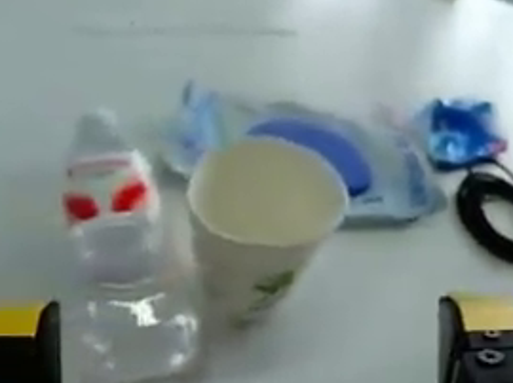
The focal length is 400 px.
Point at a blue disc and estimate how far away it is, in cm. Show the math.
Pixel: (278, 126)
Edge pixels: (273, 120), (372, 181)
Size in pixels = sqrt((372 - 273)^2 + (181 - 120)^2) = 116 px
Physical size ≈ 9.6 cm
Distance = focal length * physical size / size in pixels = 400 * 9.6 / 116 = 33.1 cm
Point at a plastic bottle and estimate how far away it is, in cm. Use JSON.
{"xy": [137, 315], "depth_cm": 19.5}
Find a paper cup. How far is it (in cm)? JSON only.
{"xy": [265, 198], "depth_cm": 20.1}
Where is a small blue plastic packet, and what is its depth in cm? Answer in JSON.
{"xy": [386, 173], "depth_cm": 31.4}
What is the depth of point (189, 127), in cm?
30.2
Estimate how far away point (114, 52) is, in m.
0.433
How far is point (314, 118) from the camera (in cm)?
35.6
